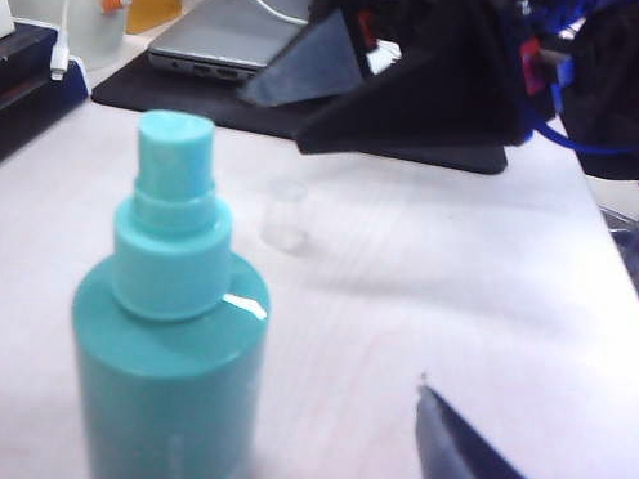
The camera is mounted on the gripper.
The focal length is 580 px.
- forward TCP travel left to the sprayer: 2.9 centimeters.
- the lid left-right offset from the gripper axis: Right by 2.6 centimeters.
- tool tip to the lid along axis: 17.4 centimeters.
